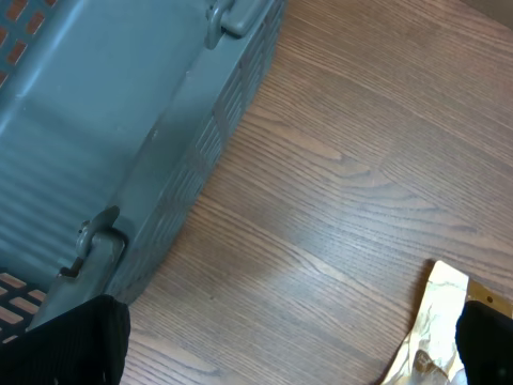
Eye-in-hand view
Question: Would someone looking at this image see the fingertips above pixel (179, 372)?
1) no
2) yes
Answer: 2)

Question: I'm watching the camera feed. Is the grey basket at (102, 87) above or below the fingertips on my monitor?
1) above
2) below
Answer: 1)

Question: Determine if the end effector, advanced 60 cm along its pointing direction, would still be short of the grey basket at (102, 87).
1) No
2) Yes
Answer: 1)

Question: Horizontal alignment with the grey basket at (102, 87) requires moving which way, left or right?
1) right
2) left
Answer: 2)

